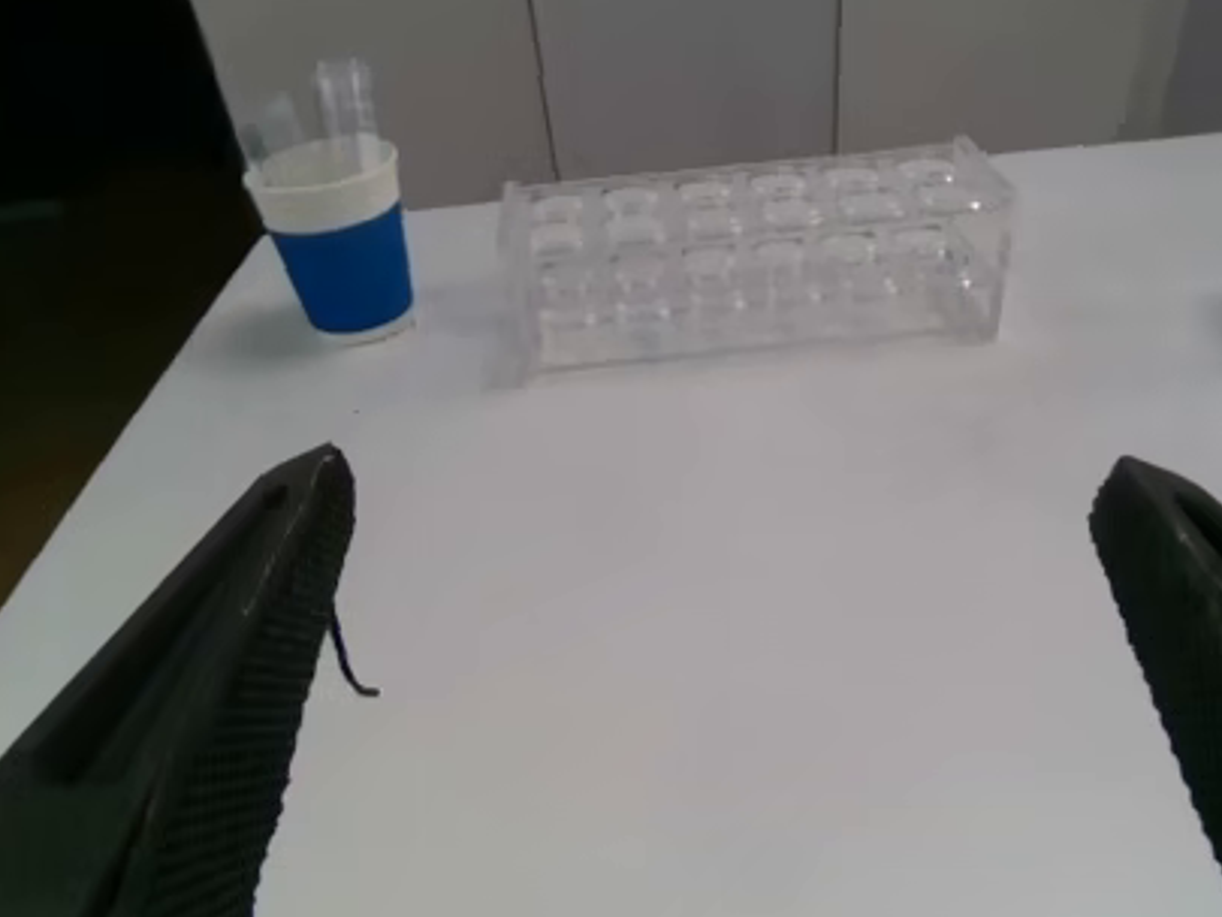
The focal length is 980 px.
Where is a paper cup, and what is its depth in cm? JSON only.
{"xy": [324, 188], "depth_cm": 47.5}
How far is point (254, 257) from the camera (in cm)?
63.1
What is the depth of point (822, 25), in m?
1.278
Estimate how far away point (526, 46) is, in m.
1.272
